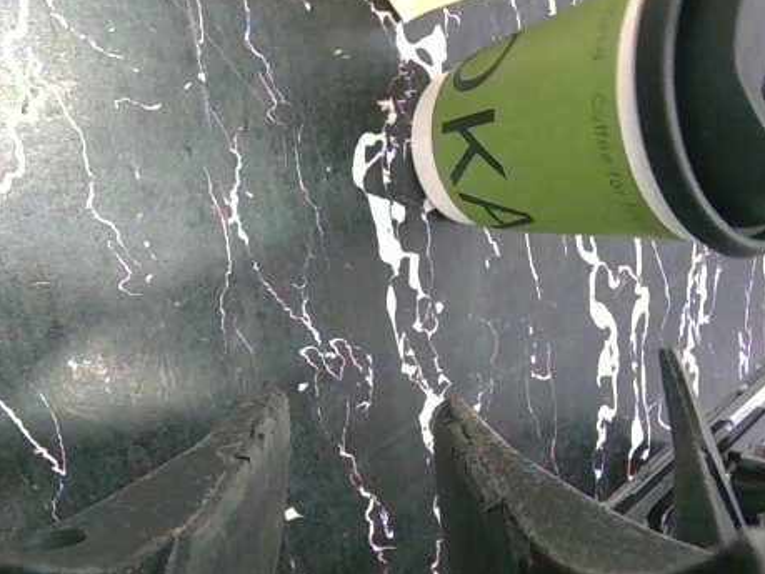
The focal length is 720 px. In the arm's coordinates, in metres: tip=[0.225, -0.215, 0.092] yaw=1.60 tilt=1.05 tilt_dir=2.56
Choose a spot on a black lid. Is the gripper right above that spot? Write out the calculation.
Black lid: pixel (749, 89)
Where the gripper would land: (165, 364)
Error right in the image ≈ 0.083 m
Error up in the image ≈ 0.071 m
Image right, in the arm's axes = (cos(yaw), sin(yaw)) = (cos(1.60), sin(1.60)) = (-0.029, 1.000)
Image up, in the arm's axes = (-sin(yaw), cos(yaw)) = (-1.000, -0.029)
Move = error right × image right + error up × image up = 0.083 × (-0.029, 1.000) + 0.071 × (-1.000, -0.029) = (-0.073, 0.081) m
New position = tip + move = (0.225, -0.215) + (-0.073, 0.081) = (0.152, -0.134) m
Length of the move = √((-0.073)² + 0.081²) = 0.109 m
Lined up (within 0.02 m)? 0.109 ≥ 0.02, so no
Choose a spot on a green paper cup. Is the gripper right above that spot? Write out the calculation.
Green paper cup: pixel (655, 117)
Where the gripper would land: (165, 364)
Error right in the image ≈ 0.077 m
Error up in the image ≈ 0.066 m
Image right, in the arm's axes = (cos(yaw), sin(yaw)) = (cos(1.60), sin(1.60)) = (-0.029, 1.000)
Image up, in the arm's axes = (-sin(yaw), cos(yaw)) = (-1.000, -0.029)
Move = error right × image right + error up × image up = 0.077 × (-0.029, 1.000) + 0.066 × (-1.000, -0.029) = (-0.068, 0.075) m
New position = tip + move = (0.225, -0.215) + (-0.068, 0.075) = (0.157, -0.140) m
Length of the move = √((-0.068)² + 0.075²) = 0.101 m
Lined up (within 0.02 m)? 0.101 ≥ 0.02, so no
